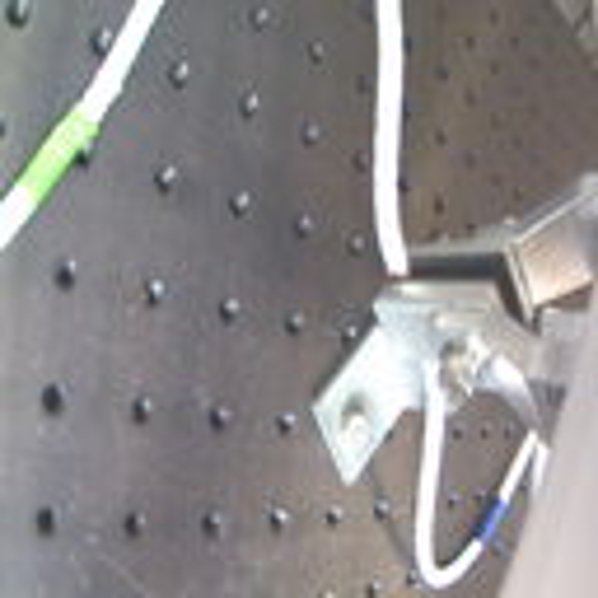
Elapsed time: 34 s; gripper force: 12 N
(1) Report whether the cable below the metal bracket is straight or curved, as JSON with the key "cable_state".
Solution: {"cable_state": "curved"}
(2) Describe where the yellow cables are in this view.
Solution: The cables are white, not yellow; one crosses the upper left, one comes down from the top, and one loops at the lower right.
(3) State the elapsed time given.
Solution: 34 s
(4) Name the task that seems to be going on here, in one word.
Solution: Wiring
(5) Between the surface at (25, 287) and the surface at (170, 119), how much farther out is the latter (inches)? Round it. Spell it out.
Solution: one inch
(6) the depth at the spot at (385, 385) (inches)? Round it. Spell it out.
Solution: seven inches
